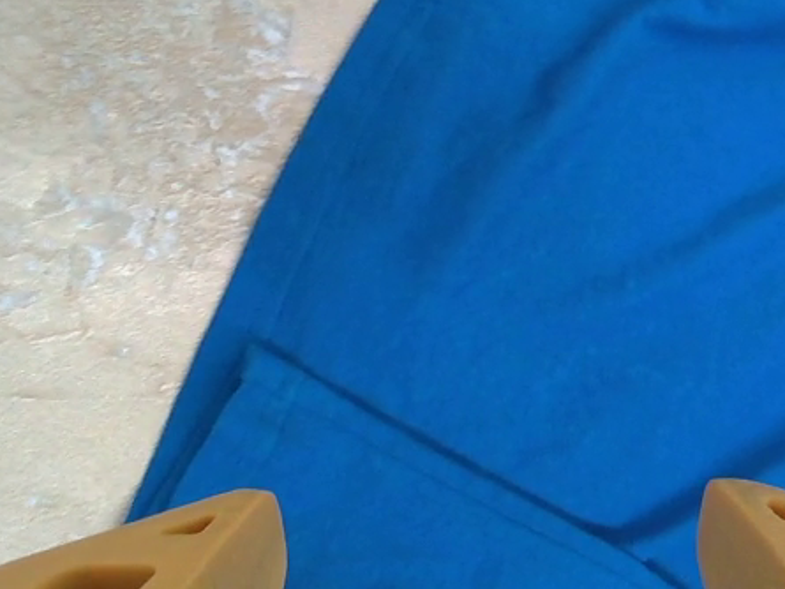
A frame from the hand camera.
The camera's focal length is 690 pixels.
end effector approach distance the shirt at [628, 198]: 18.2cm
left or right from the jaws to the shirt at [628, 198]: right
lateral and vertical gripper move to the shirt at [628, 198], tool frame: right by 5.6cm, then down by 2.2cm
